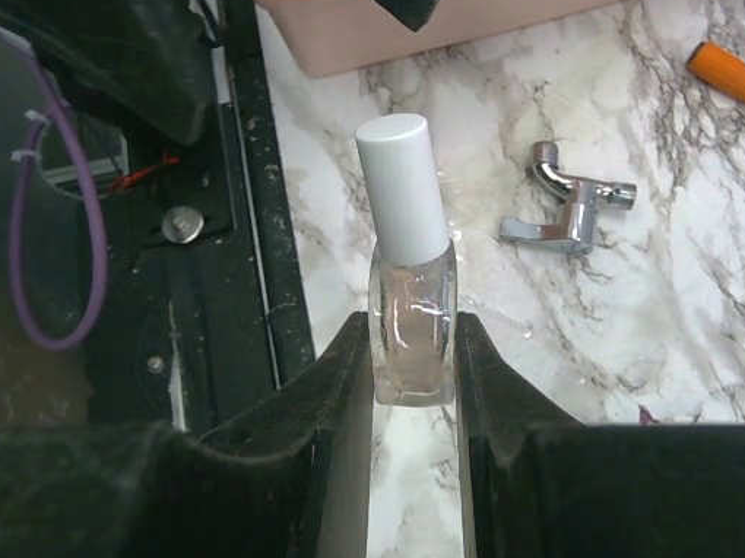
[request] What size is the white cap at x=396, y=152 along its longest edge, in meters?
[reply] 0.033 m end to end.
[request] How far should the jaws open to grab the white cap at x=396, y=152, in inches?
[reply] I'd estimate 0.6 in.
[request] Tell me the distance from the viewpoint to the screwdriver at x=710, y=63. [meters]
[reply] I'd estimate 0.449 m.
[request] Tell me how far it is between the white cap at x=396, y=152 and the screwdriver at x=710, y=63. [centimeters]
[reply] 42.0 cm
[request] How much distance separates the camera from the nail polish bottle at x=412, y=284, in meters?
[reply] About 0.129 m.
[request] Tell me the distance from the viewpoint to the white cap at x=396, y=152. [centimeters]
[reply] About 11.4 cm from the camera.
